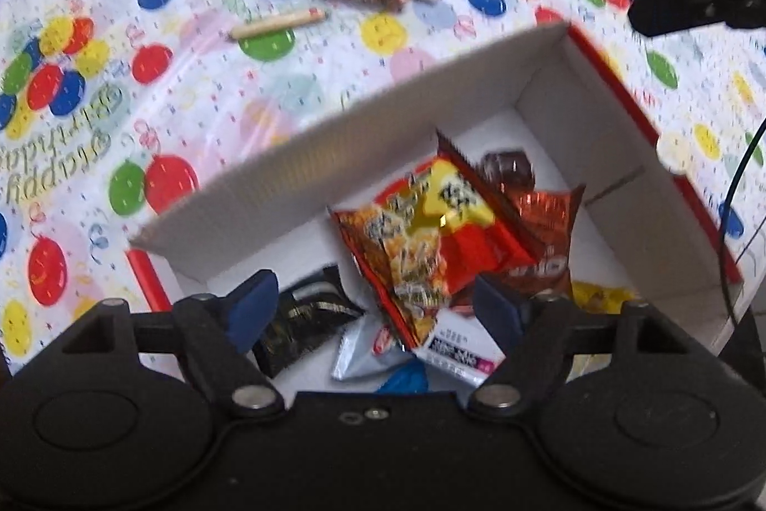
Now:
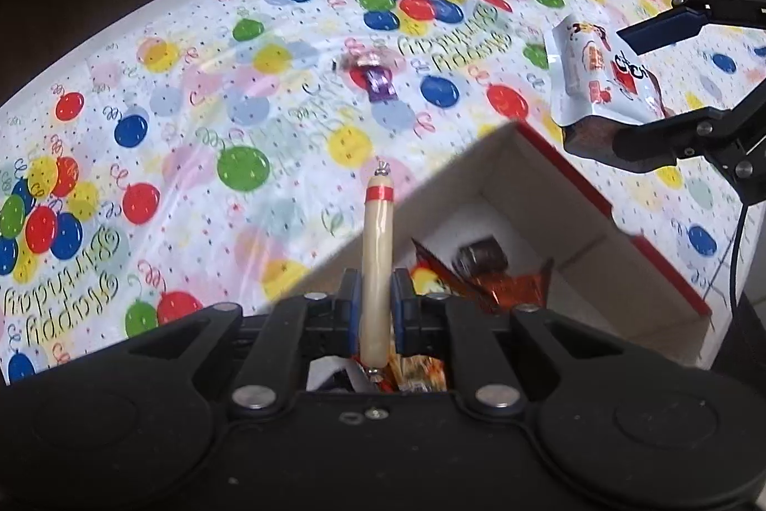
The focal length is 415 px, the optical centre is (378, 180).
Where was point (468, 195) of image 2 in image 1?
[502, 102]
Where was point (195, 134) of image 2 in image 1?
[221, 1]
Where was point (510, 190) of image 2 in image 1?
[548, 104]
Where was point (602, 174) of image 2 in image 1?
hidden
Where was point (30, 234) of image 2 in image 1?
[31, 90]
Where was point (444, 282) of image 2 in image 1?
[466, 179]
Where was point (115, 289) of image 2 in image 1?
[106, 148]
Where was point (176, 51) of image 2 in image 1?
out of view
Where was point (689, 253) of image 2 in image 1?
hidden
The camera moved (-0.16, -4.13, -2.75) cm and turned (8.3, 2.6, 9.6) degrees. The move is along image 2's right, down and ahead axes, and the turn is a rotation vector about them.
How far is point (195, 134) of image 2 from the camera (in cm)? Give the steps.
Same point in image 1: (221, 1)
Lens distortion: too large to triangulate
Depth ~ 37.1 cm
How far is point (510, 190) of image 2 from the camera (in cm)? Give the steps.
Same point in image 1: (548, 104)
Lens distortion: too large to triangulate
Depth ~ 32.7 cm
